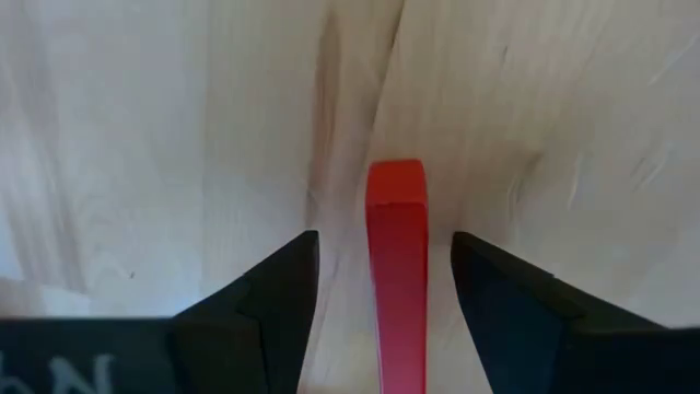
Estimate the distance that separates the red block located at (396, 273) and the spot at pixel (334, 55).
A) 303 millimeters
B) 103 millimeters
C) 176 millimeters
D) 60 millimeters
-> D
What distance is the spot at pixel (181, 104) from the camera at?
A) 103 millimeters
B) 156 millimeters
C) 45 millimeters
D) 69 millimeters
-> A
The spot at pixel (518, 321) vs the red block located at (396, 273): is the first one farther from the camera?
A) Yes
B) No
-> B
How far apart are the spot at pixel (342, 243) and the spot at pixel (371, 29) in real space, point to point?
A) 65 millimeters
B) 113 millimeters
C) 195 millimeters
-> A
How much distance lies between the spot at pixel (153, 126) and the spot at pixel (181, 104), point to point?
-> 12 millimeters
